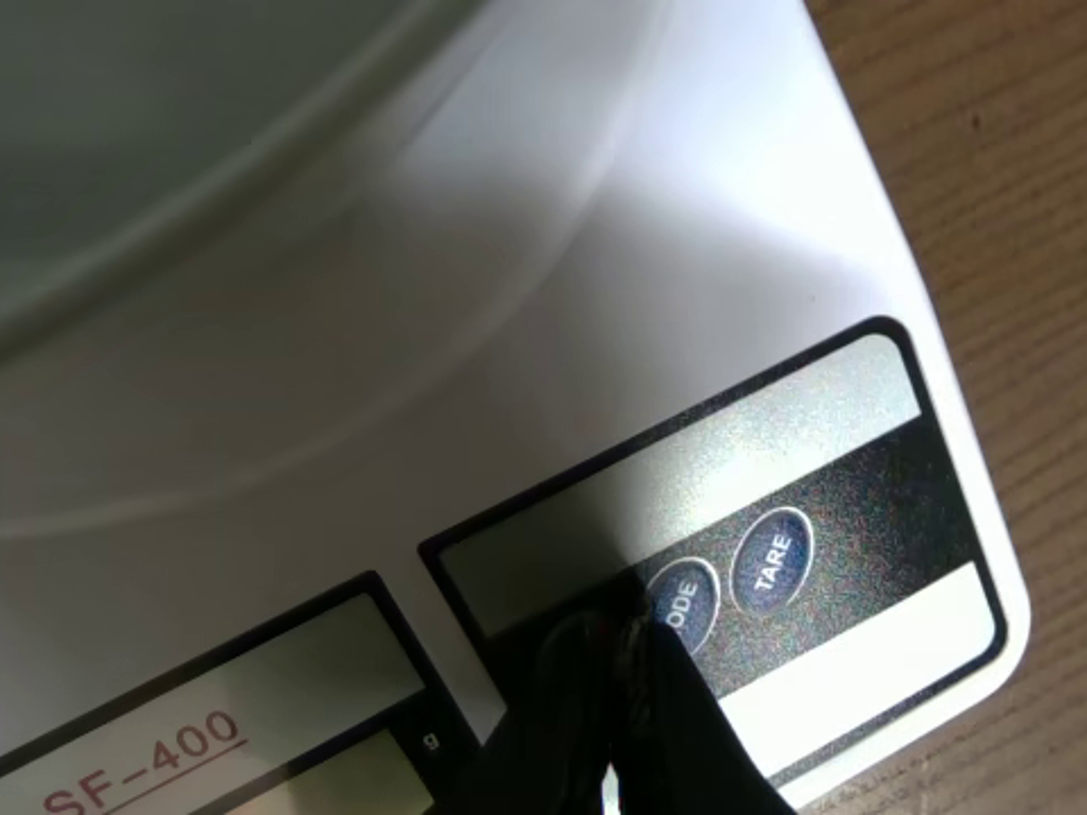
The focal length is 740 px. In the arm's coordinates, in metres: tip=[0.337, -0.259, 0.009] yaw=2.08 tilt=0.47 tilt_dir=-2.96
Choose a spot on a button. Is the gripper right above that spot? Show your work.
Button: pixel (777, 544)
Spot straight below the gripper: (612, 667)
Error right in the image ≈ 0.021 m
Error up in the image ≈ 0.016 m
Image right, in the arm's axes = (cos(yaw), sin(yaw)) = (cos(2.08), sin(2.08)) = (-0.487, 0.873)
Image up, in the arm's axes = (-sin(yaw), cos(yaw)) = (-0.873, -0.487)
Move = error right × image right + error up × image up = 0.021 × (-0.487, 0.873) + 0.016 × (-0.873, -0.487) = (-0.024, 0.011) m
New position = tip + move = (0.337, -0.259) + (-0.024, 0.011) = (0.313, -0.248) m
Distance to move = √((-0.024)² + 0.011²) = 0.026 m
Lined up (within 0.02 m)? 0.026 ≥ 0.02, so no
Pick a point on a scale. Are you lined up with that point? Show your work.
Scale: pixel (469, 358)
Spot straight below the gripper: (612, 667)
Error right in the image ≈ -0.018 m
Error up in the image ≈ 0.039 m
Image right, in the arm's axes = (cos(yaw), sin(yaw)) = (cos(2.08), sin(2.08)) = (-0.487, 0.873)
Image up, in the arm's axes = (-sin(yaw), cos(yaw)) = (-0.873, -0.487)
Move = error right × image right + error up × image up = -0.018 × (-0.487, 0.873) + 0.039 × (-0.873, -0.487) = (-0.025, -0.035) m
New position = tip + move = (0.337, -0.259) + (-0.025, -0.035) = (0.312, -0.294) m
Distance to move = √((-0.025)² + (-0.035)²) = 0.043 m
Lined up (within 0.02 m)? 0.043 ≥ 0.02, so no
